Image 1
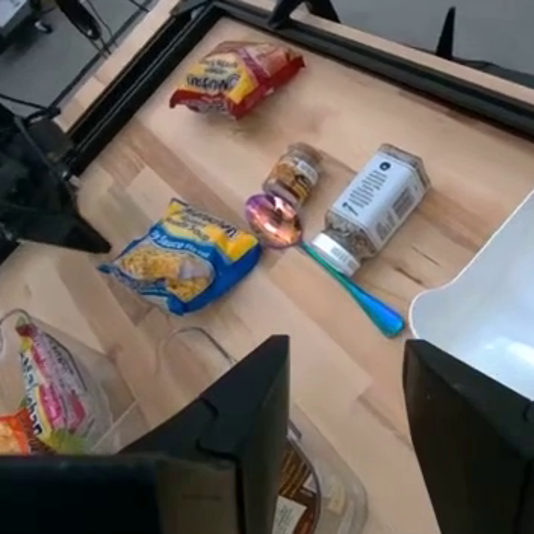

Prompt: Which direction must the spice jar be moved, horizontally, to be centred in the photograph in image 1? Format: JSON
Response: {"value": "left"}

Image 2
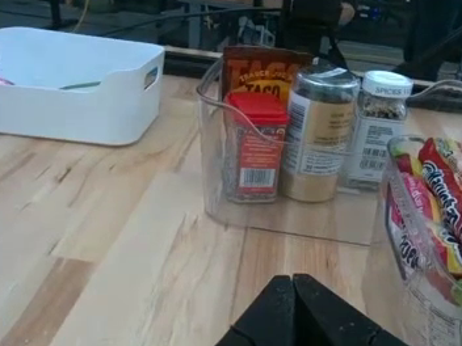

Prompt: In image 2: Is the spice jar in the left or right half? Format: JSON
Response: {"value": "right"}

